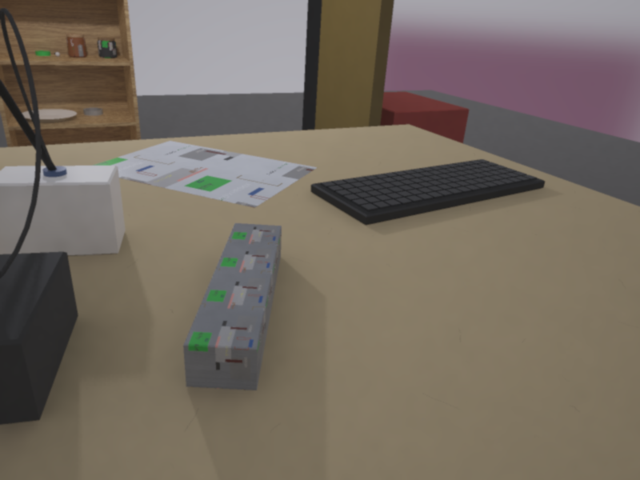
<question>I'd like the distance from the camera to the box at (235, 312). A rough figure will do.</question>
<answer>approximately 356mm</answer>
<question>does the camera sit more than 2000mm from the keyboard at (423, 190)
Reply YES or NO.</question>
<answer>NO</answer>
<question>Which one's further back, the spot at pixel (262, 274) or the spot at pixel (434, 263)?</question>
<answer>the spot at pixel (434, 263)</answer>
<question>Tell me whether the spot at pixel (80, 325) is closer to the camera than the spot at pixel (108, 114). Reply YES or NO.</question>
<answer>YES</answer>
<question>Which one is more distant from the lens: the spot at pixel (266, 150) or the spot at pixel (58, 372)?</question>
<answer>the spot at pixel (266, 150)</answer>
<question>Does the spot at pixel (65, 422) fall at a range of less than 500mm from the camera? Reply YES or NO.</question>
<answer>YES</answer>
